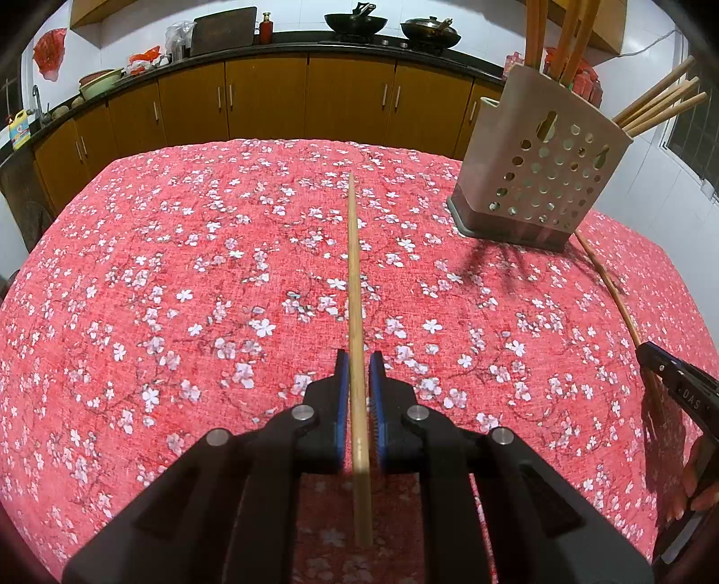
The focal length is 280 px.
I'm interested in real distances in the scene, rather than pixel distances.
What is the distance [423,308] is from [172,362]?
14.3 cm

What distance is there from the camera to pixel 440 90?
98.6 cm

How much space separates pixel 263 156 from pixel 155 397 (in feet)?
0.840

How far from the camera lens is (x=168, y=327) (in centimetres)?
12.8

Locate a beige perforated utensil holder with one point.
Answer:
[539,170]

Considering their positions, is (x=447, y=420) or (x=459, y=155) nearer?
(x=447, y=420)

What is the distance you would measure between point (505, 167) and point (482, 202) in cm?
3.5

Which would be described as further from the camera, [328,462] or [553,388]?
[553,388]

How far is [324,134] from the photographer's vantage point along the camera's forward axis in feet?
3.801

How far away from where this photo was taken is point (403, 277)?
0.566ft

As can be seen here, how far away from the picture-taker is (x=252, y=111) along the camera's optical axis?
3.329ft

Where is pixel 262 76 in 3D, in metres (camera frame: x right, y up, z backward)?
(-0.425, 0.958, -0.883)

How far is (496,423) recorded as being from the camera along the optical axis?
11.7cm

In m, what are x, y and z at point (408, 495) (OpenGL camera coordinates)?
(0.021, -0.087, -0.094)

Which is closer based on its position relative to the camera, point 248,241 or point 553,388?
point 553,388

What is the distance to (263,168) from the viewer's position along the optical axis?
0.244 metres

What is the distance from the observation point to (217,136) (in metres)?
1.078

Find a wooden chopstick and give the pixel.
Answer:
(354, 279)

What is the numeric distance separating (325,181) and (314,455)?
22.8cm
